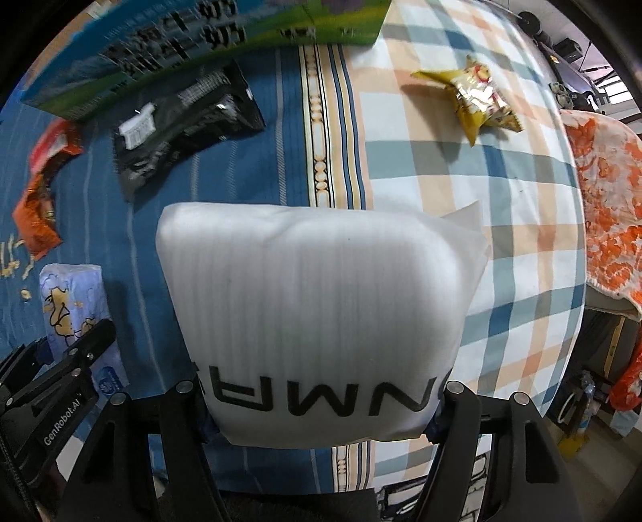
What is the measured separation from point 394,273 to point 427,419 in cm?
6.2

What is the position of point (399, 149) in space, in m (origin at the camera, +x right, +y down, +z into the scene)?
(0.055, -0.086, 0.154)

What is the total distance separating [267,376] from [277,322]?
0.020 metres

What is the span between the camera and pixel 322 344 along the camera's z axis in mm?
67

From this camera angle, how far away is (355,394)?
0.071 m

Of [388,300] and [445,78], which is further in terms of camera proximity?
[445,78]

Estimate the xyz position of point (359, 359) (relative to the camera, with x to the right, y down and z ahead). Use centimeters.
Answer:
(1.1, 2.6, 6.8)

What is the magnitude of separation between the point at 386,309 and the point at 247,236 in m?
0.043

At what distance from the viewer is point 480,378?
0.182 m

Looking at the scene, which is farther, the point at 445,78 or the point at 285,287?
the point at 445,78

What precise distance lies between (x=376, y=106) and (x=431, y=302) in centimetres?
15.7

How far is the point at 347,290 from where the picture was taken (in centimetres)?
6.5

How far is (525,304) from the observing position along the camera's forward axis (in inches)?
6.84

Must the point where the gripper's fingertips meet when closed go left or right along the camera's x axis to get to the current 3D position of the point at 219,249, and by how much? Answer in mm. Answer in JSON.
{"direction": "left", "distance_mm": 30}

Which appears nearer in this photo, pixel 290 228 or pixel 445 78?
pixel 290 228

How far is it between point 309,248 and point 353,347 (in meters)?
0.030

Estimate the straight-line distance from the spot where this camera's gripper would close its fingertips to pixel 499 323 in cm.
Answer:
16.5

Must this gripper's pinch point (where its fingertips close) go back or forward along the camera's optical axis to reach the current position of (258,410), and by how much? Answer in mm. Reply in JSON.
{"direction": "back", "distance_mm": 56}

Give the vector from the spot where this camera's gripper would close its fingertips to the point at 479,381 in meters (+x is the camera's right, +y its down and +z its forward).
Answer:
(0.149, 0.070, 0.053)

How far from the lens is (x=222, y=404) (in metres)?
0.075

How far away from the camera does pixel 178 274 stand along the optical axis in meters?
0.063

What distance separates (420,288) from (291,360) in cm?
4.2

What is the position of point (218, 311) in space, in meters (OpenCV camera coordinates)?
(-0.030, 0.012, 0.065)

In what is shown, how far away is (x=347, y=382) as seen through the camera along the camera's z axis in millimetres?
70

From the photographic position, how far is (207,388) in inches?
2.92
